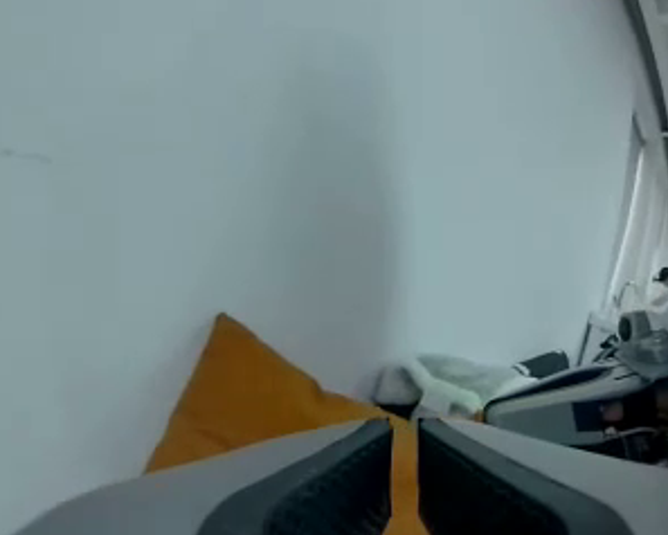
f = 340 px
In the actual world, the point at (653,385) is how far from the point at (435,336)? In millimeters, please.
655 millimeters
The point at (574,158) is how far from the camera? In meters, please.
1.075 meters
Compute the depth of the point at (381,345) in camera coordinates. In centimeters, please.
68.1 centimeters
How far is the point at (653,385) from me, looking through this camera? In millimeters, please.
126 millimeters
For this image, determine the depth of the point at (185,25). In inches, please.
14.9 inches
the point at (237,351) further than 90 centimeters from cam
no
